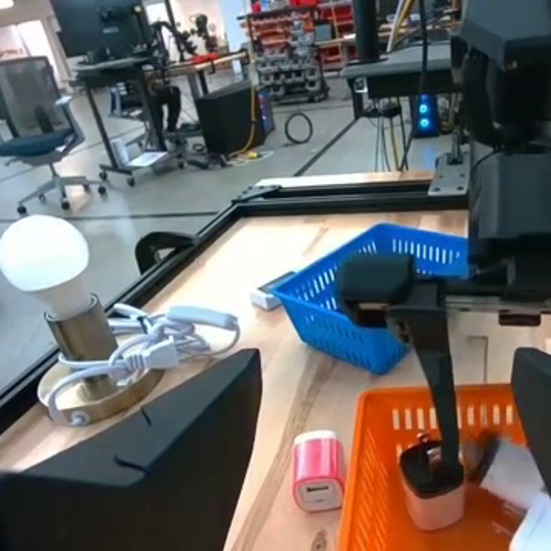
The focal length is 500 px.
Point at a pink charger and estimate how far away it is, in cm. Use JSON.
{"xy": [318, 452], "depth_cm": 28.5}
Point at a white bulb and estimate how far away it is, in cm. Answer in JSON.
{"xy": [42, 249], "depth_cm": 34.6}
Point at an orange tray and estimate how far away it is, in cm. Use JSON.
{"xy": [396, 415], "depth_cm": 27.7}
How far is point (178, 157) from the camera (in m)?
4.655
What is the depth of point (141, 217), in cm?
362.4
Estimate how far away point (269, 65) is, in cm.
487.9
